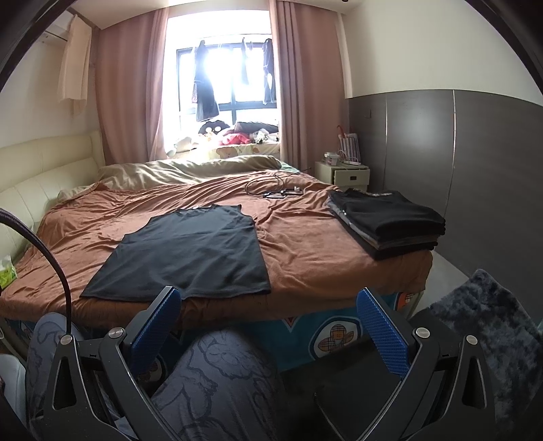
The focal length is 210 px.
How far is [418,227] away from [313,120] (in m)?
1.572

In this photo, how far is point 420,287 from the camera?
454 mm

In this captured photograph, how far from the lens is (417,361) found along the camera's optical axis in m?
0.049

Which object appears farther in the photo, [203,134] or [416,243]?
[203,134]

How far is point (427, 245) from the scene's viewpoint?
0.425 m

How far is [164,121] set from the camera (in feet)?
5.178

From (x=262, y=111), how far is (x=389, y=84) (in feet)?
4.517

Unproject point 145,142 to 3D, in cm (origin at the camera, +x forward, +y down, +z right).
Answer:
(157.7, -77.5, -108.1)

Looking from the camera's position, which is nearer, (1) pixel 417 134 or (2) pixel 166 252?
(2) pixel 166 252

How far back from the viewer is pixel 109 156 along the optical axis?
1490 mm

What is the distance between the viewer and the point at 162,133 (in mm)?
1551

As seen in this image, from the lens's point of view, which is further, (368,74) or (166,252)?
(368,74)

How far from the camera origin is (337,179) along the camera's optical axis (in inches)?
58.44

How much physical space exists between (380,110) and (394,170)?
46.4 cm

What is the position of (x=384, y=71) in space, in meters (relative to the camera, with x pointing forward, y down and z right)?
(1.058, -1.127, 0.831)

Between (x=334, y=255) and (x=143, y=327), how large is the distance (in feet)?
1.332

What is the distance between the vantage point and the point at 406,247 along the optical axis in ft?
1.354
